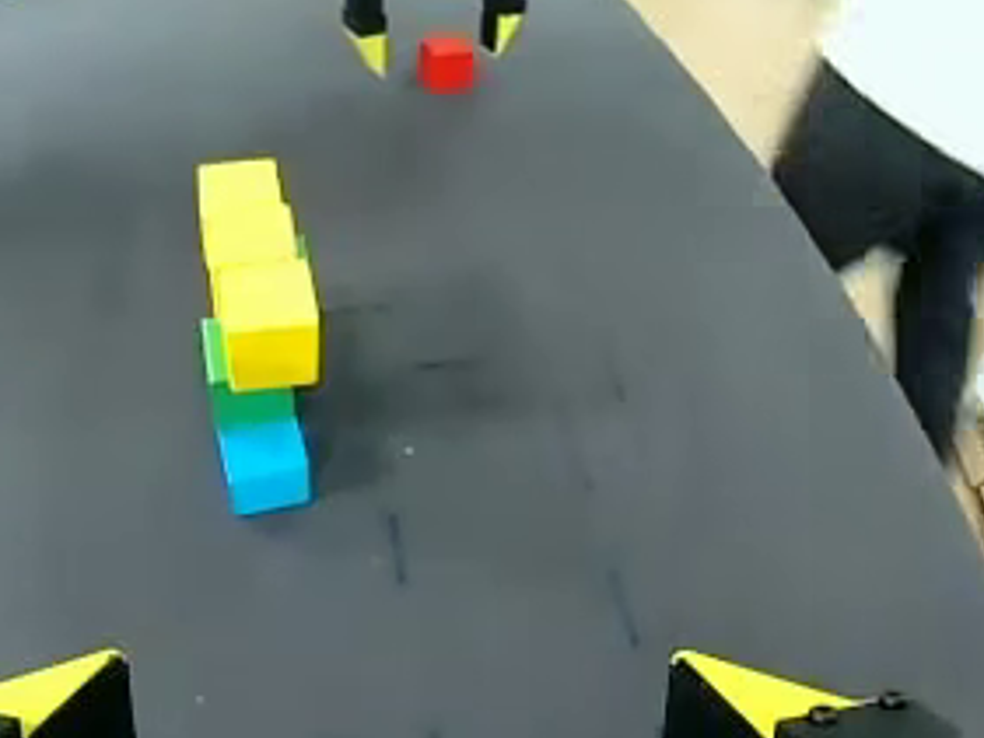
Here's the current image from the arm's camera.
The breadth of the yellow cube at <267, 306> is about 1 inch.
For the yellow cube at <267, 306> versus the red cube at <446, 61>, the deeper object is the red cube.
